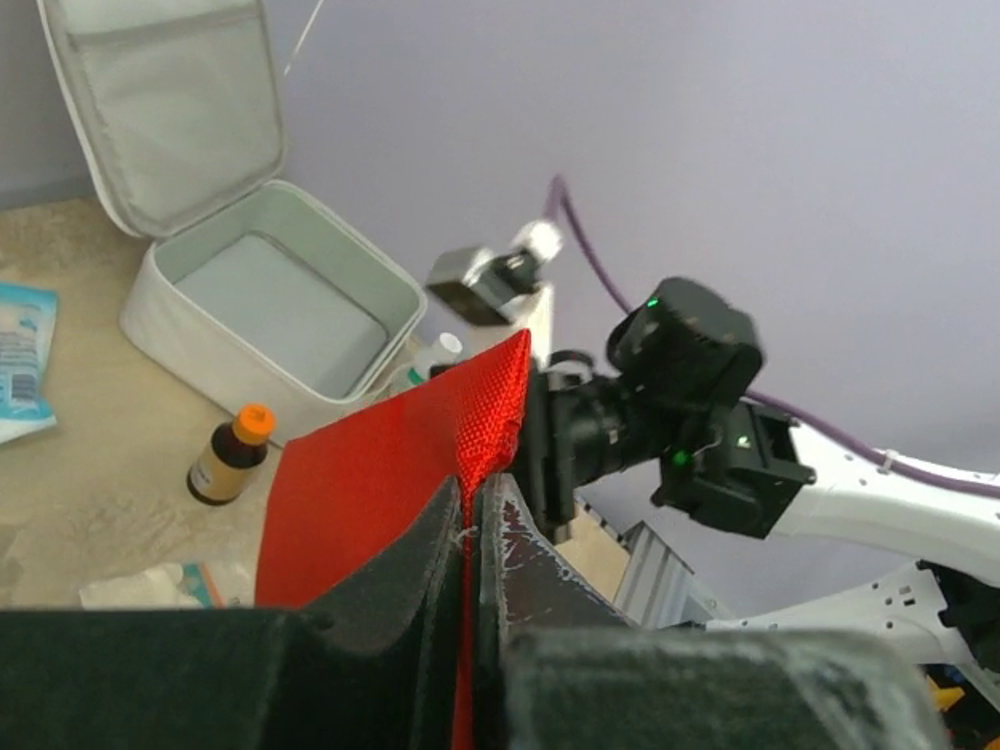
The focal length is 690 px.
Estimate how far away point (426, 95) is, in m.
0.797
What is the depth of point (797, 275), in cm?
71.2
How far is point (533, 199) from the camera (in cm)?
79.7
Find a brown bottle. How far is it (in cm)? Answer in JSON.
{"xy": [232, 454], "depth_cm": 53.0}
